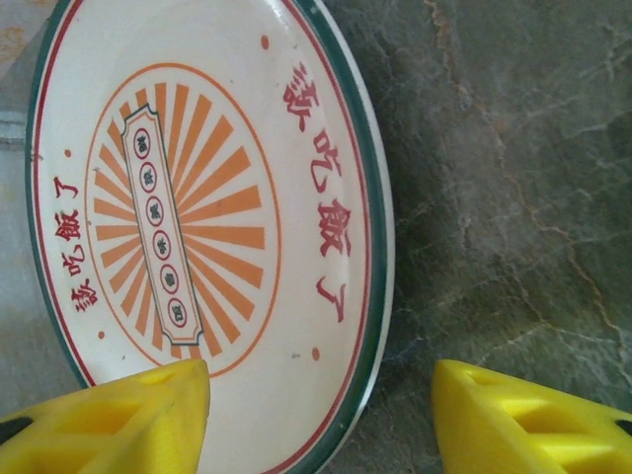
Depth comparison between the orange sunburst plate at (208, 226) and the spot at pixel (495, 291): which is farther? orange sunburst plate at (208, 226)
Give me the range from the camera to the spot at pixel (382, 272). (in cm) Just the number. 8.0
Verify: the spot at pixel (310, 258) has smaller depth from the camera than the spot at pixel (564, 223). (yes/no) No.
Measure the straight-line distance from the spot at pixel (382, 272) to the orange sunburst plate at (208, 226). (in cm) Just the number. 6.8
how far apart the spot at pixel (400, 217) and the spot at pixel (117, 295)
(in cm) Just the number. 13.2
